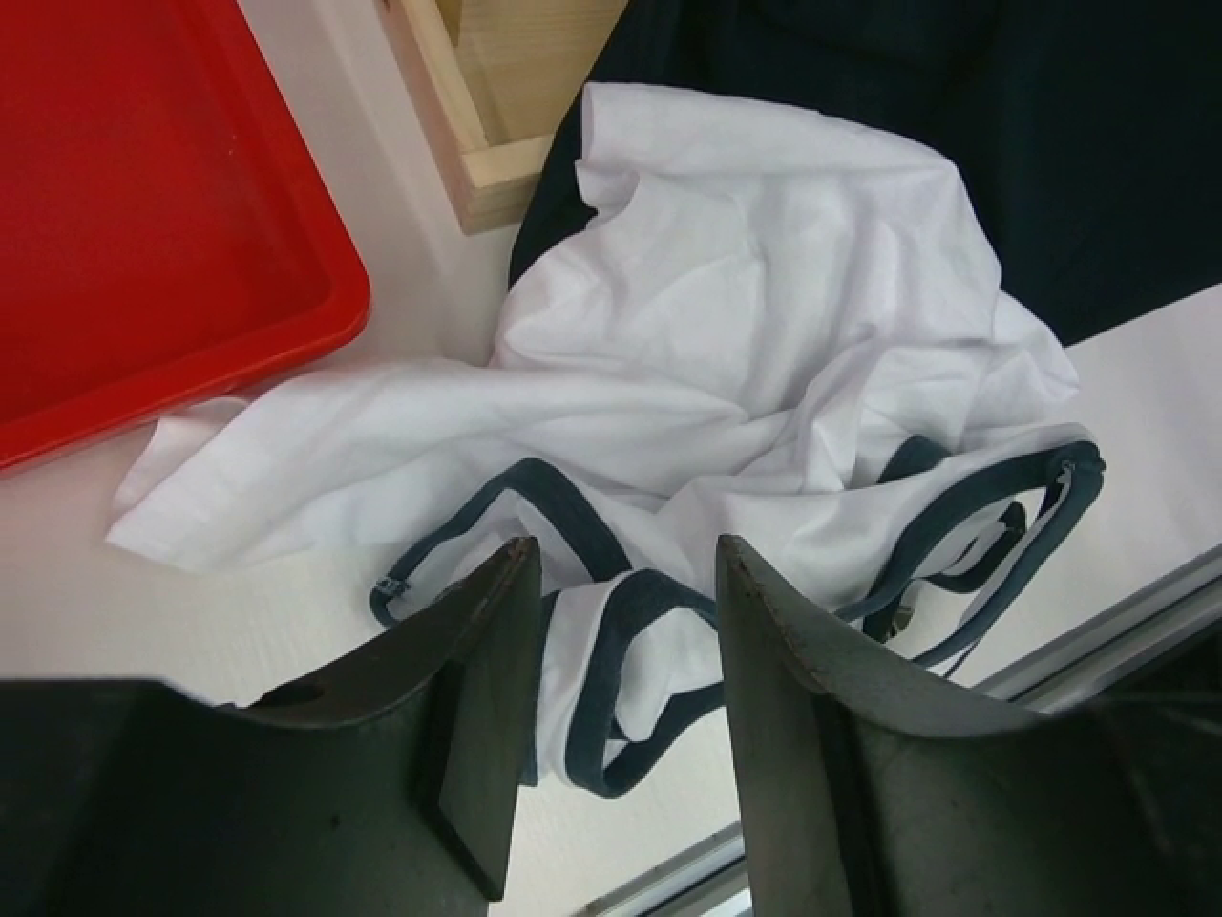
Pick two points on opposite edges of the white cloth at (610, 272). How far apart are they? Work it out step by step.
Physical size ≈ 15.2 cm
Edges: (596, 512), (621, 86)
Size in pixels = √((621 − 596)² + (512 − 86)²) = 427 px
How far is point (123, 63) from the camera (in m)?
0.327
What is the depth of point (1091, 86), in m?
0.301
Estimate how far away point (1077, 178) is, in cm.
32.0
